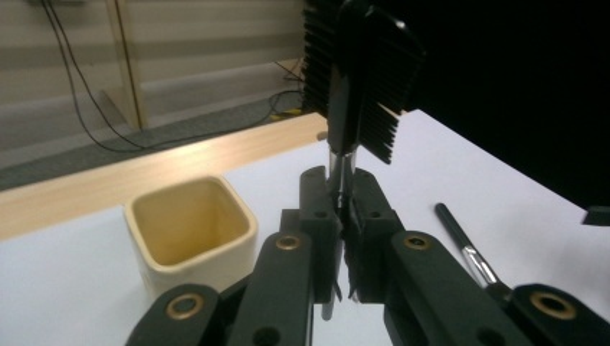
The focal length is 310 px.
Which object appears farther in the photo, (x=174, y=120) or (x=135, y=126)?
(x=174, y=120)

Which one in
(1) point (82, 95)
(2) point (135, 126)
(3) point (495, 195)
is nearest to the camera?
(3) point (495, 195)

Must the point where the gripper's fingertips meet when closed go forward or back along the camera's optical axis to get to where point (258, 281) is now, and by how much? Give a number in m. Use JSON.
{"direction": "back", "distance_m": 0.054}

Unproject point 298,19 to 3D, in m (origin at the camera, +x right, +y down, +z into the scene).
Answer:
(-0.040, -0.843, 1.708)

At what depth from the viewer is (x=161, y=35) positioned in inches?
51.49

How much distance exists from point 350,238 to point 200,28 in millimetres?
1544

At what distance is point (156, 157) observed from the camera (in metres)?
0.458

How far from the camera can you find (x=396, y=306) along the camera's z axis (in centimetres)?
7.2

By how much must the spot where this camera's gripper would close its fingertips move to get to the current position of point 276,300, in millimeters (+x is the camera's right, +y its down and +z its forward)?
(-15, 15, -58)

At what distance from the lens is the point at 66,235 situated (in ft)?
1.044

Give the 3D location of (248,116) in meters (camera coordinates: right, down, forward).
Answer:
(-0.330, -0.328, 1.795)

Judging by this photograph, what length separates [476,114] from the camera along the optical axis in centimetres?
102.9

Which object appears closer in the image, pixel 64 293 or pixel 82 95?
pixel 64 293

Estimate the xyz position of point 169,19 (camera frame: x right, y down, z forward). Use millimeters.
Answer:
(-568, -638, 1289)

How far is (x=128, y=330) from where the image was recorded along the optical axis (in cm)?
26.4

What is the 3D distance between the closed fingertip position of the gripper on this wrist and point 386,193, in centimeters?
36.4

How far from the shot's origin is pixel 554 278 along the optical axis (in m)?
0.396

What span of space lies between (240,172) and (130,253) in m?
0.171

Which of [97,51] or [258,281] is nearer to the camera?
[258,281]

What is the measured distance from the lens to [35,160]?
1248 mm

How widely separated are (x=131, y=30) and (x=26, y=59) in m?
0.359

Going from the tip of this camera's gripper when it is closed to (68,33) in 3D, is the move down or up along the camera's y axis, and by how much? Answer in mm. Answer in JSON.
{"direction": "up", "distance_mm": 492}

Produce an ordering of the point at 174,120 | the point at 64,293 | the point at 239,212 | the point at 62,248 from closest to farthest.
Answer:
the point at 239,212, the point at 64,293, the point at 62,248, the point at 174,120

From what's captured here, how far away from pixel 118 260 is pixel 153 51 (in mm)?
1267

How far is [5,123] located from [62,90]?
0.271 meters

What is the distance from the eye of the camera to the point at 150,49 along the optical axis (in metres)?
1.314

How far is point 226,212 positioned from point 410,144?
40.6 centimetres
